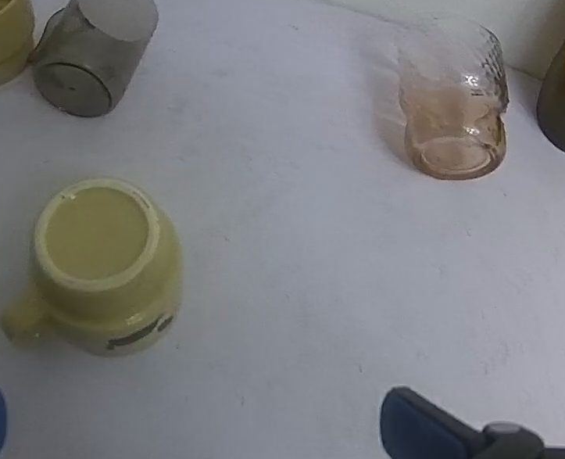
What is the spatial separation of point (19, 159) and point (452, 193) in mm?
298

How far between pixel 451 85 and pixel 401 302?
5.99 inches

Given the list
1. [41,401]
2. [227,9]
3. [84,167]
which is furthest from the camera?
[227,9]

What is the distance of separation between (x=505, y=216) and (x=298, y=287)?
16.3 cm

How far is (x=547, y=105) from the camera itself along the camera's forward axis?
0.434m

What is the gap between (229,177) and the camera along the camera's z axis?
0.377m

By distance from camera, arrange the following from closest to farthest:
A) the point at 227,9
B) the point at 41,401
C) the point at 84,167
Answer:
the point at 41,401 < the point at 84,167 < the point at 227,9

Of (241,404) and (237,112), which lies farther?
(237,112)

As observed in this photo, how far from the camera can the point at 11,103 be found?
1.264ft

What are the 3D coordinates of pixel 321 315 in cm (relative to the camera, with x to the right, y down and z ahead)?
(2.3, 5.0, 33.8)

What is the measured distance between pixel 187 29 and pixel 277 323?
0.825ft

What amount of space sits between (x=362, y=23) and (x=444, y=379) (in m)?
0.300

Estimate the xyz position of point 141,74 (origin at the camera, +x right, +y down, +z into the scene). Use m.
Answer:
(-0.102, -0.117, 0.413)

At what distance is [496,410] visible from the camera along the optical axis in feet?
1.034

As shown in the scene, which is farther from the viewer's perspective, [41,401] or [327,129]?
[327,129]

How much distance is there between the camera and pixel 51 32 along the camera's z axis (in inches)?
14.33

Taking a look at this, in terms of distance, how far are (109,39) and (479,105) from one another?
24.4 centimetres

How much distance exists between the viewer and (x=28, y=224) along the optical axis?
334mm

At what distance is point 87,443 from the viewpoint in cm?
28.1

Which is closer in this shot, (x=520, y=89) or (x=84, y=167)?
(x=84, y=167)

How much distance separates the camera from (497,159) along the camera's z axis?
382 millimetres

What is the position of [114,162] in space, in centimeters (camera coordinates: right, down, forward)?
(-11.0, -4.5, 37.0)

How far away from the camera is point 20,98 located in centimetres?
38.9
